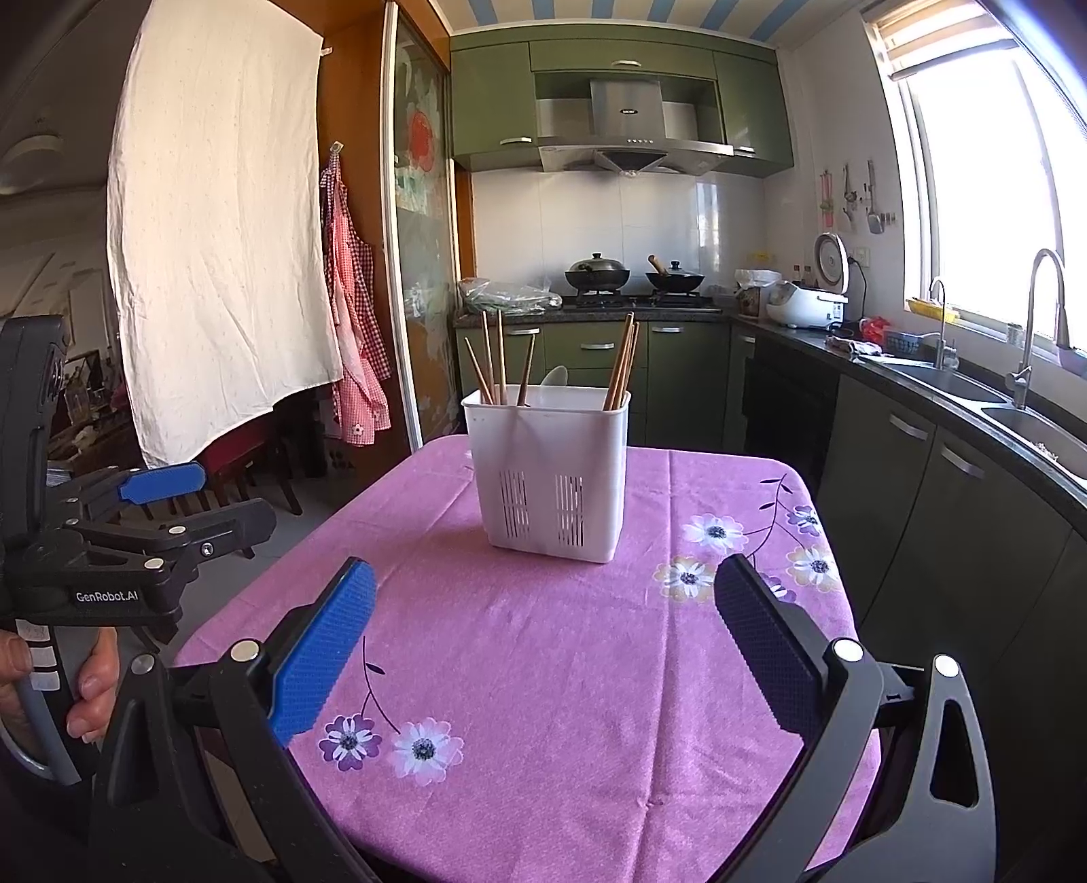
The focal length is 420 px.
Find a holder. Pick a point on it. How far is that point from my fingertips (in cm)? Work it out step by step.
Where the fingertips would meet: at (543, 563), depth ≈ 12.9 cm
Holder: at (551, 469), depth ≈ 36.3 cm
Forward = object depth - fingertip depth = 36.3 - 12.9 = 23.4 cm
Right of the fingertips ≈ 0.9 cm
Down from the fingertips ≈ -1.8 cm
Straight-line distance = √(forward² + right² + down²) = √(23.4² + 0.9² + (-1.8)²) = 23.5 cm
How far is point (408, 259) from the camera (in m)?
1.362
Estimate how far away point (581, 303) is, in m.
1.972
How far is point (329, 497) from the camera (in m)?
1.965
